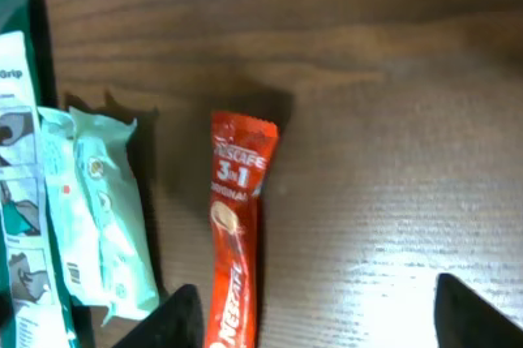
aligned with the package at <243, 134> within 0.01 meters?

no

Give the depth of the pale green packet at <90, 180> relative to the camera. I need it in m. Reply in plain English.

It's 0.233 meters away.

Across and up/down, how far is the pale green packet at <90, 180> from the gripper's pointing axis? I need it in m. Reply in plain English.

You'd move 0.121 meters left and 0.035 meters down.

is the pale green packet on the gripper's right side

no

